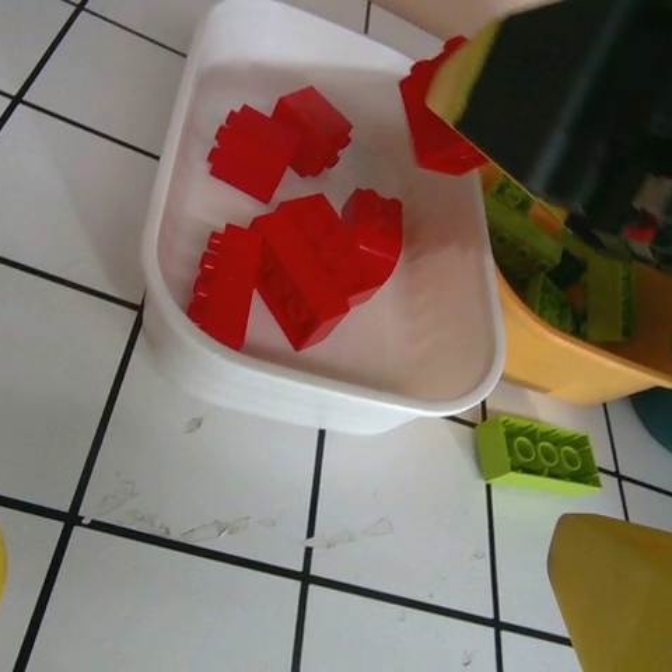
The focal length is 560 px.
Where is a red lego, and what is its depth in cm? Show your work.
Location: (231, 259)
Opposite edges: (197, 279), (252, 290)
Apparent span = sqrt((252 - 197)**2 + (290 - 279)**2) = 56 px
Actual span ~ 2.6 cm
Distance = focal length * actual span / apparent span = 560 * 2.6 / 56 = 26.0 cm
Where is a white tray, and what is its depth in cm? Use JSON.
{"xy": [415, 353], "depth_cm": 29.8}
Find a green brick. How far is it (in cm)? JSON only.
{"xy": [524, 454], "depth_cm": 29.3}
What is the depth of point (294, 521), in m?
0.24
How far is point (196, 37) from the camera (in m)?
0.28
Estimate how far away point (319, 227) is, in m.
0.29
